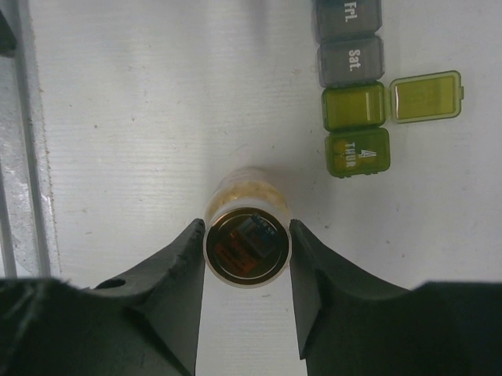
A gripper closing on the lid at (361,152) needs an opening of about 27 mm.
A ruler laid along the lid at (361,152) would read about 40 mm.
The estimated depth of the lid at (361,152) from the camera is 196 mm.
